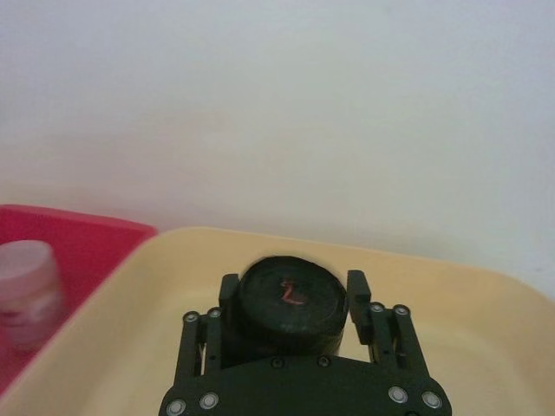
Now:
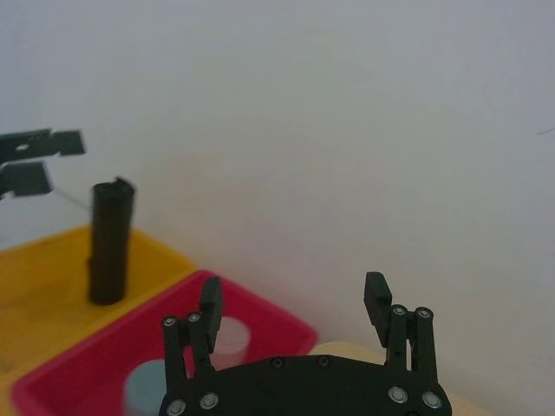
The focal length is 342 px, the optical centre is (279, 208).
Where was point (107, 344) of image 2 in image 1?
out of view
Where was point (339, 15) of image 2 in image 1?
out of view
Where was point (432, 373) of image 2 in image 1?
on the gripper
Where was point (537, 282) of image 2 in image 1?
[414, 92]
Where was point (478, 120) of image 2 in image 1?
out of view
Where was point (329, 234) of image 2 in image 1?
[191, 113]
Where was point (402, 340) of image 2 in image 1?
on the gripper
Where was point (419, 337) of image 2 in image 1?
on the gripper
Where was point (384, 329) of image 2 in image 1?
on the gripper
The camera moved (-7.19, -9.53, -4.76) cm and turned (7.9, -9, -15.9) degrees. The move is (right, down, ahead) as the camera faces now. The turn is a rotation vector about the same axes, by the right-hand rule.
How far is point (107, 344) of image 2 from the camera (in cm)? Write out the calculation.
Same point in image 1: out of view, so can't triangulate
Depth by eye ≈ 34.2 cm
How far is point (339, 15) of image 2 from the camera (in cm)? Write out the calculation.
Same point in image 1: out of view, so can't triangulate
Depth by eye ≈ 34.9 cm
